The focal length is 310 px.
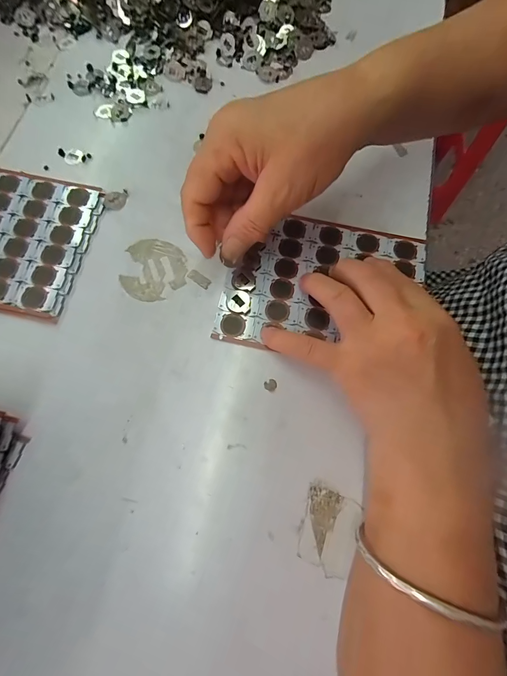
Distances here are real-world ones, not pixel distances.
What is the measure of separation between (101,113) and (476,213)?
1314 mm

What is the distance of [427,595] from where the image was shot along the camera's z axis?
141mm

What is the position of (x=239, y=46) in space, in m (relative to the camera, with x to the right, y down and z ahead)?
(-0.014, -0.286, 0.305)

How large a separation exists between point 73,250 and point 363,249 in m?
0.229

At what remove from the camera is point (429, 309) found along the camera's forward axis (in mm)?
186

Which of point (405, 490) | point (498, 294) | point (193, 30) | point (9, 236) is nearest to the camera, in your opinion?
point (405, 490)

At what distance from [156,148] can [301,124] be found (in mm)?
170

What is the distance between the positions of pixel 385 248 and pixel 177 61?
264mm

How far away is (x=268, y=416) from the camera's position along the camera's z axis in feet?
0.711

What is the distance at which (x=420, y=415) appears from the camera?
168 millimetres

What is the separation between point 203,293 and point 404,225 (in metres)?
0.179

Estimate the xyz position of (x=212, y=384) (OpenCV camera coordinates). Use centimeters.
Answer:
(-2.9, 3.3, 22.1)

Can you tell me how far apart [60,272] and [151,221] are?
81mm

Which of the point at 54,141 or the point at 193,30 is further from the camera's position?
the point at 193,30

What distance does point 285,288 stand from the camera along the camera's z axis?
241 mm

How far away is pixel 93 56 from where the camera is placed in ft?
0.982

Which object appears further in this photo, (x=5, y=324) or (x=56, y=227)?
(x=56, y=227)

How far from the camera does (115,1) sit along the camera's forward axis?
0.303 meters

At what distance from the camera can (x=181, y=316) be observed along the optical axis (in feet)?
0.776

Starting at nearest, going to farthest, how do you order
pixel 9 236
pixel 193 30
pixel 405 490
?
pixel 405 490
pixel 9 236
pixel 193 30

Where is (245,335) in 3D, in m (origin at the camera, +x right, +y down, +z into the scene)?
(-0.006, -0.002, 0.229)

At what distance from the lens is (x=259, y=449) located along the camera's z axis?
0.210 meters

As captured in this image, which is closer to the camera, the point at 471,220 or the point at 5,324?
the point at 5,324
